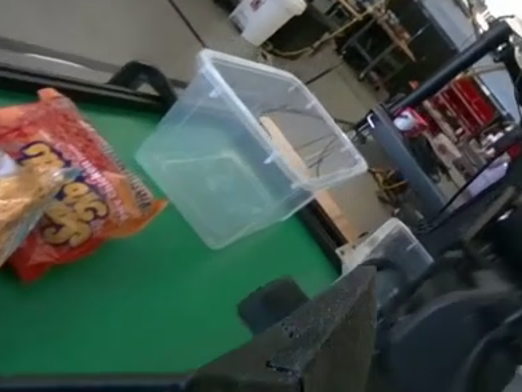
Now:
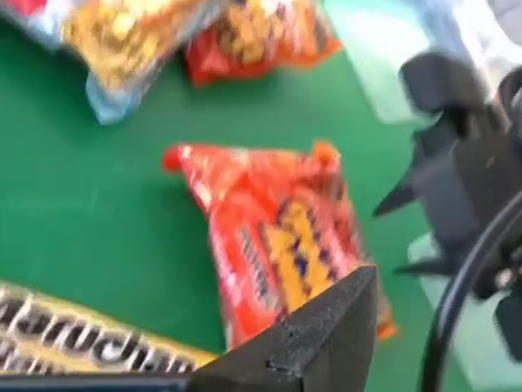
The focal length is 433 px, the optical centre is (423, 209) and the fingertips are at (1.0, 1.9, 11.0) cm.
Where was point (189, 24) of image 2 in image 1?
[16, 237]
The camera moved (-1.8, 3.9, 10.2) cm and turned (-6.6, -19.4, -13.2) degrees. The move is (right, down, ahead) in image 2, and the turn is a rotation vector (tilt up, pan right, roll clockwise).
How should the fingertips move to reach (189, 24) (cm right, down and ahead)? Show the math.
In image 1: (16, 237)
Lens distortion: small
With the camera's turn undone = (16, 237) rotated by (6.6, 19.4, 13.2) degrees = (237, 126)
Disparity in y = 126 - 24 = 102 px
Pixels from centre = 126 - 209 = -83 px
Depth = (focal length · move down - pixels from centre · move ahead) / disparity = (433 · 3.9 - (-83) · 10.2) / 102 = (1688.7 - (-846.6)) / 102 = 2535.3 / 102 = 24.9 cm
Right of the camera ≈ -13.6 cm
Down from the camera ≈ -10.8 cm
From the fingertips = (right, down, depth) - fingertips = (-13.6, -10.8, 24.9) - (1.0, 1.9, 11.0) = (-14.6, -12.7, 13.9) cm
Between the fingers? no
